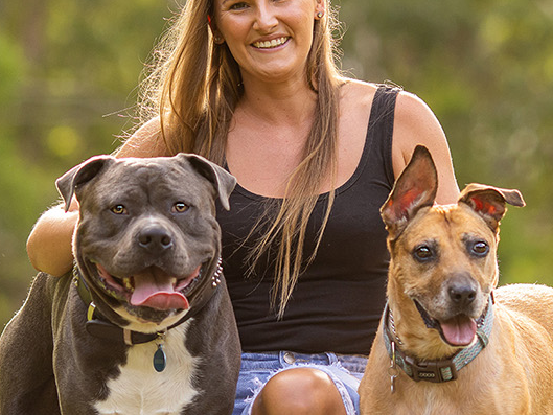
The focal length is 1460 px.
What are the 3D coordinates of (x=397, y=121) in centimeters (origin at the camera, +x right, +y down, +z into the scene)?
(44, -31, 527)

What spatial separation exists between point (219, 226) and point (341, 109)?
1008mm

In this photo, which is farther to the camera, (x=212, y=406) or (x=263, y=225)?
(x=263, y=225)

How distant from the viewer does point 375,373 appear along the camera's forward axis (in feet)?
14.6

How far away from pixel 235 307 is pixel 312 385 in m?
0.74

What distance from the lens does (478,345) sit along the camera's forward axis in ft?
14.2

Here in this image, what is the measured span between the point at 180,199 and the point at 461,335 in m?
0.91

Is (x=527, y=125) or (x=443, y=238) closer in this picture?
(x=443, y=238)

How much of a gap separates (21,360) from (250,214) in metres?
0.94

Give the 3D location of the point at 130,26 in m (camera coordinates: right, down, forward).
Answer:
(-2.13, -2.63, 21.36)

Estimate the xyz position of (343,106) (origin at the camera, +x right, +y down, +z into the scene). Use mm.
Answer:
(242, -366, 5293)

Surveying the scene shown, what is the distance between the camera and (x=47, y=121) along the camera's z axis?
21550 mm

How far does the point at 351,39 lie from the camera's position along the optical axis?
18248mm

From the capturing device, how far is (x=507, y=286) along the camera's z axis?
5.28 metres

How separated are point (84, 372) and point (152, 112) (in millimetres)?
1817

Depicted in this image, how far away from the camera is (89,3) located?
2318 cm

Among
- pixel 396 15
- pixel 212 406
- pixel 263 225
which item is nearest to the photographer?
pixel 212 406

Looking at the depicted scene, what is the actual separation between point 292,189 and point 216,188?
2.11ft

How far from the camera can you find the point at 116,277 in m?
4.08

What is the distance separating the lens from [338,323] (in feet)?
16.8

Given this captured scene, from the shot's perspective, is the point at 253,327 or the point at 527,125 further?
the point at 527,125

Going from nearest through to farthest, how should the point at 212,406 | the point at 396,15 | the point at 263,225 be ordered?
the point at 212,406 → the point at 263,225 → the point at 396,15

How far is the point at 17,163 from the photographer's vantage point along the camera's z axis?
20.2 metres
